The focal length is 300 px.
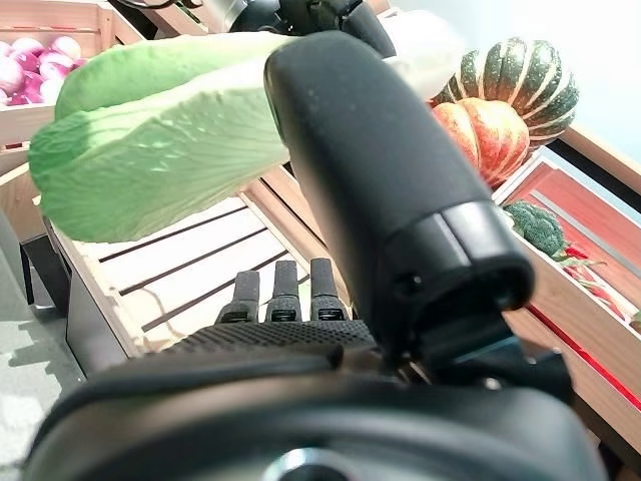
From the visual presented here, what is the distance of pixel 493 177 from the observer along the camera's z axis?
45.1 cm

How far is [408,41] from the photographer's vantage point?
20.3 centimetres

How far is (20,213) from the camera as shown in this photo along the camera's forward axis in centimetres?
47.4

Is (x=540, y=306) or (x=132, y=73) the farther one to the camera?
(x=540, y=306)

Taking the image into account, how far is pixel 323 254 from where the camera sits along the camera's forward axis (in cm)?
57.8

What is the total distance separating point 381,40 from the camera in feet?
0.617

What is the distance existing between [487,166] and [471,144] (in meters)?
0.047

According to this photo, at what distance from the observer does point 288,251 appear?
625 millimetres

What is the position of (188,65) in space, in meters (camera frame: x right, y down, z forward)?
(-0.079, -0.104, 0.188)

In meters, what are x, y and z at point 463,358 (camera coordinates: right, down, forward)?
(0.027, 0.023, 0.056)

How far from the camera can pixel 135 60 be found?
0.183 m

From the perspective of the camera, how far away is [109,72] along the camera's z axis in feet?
0.594

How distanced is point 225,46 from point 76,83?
9.1 centimetres

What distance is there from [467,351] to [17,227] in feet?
2.209

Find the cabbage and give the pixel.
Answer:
(150, 139)

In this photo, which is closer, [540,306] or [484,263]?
[484,263]

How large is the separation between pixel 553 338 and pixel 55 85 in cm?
96.8
